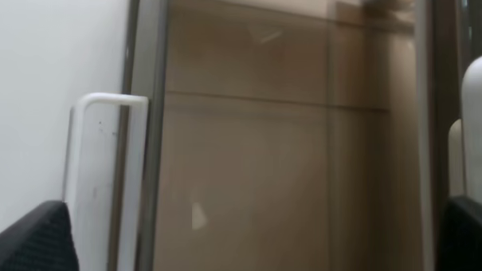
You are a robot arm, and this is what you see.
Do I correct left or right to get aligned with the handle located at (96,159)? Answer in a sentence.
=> For alignment with the handle located at (96,159), the direction of travel is left.
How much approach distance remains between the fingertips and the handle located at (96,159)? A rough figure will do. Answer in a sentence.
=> Along the gripper's pointing direction, the handle located at (96,159) lies ahead of the fingertips by 0.16 meters.
